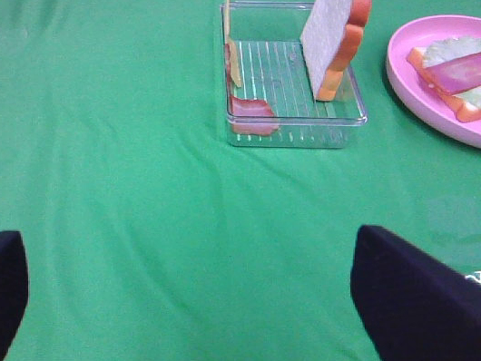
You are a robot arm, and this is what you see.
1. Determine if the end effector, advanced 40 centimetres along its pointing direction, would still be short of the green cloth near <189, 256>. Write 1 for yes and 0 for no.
0
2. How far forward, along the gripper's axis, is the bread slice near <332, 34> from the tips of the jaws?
36.8 centimetres
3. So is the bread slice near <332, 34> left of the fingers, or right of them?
right
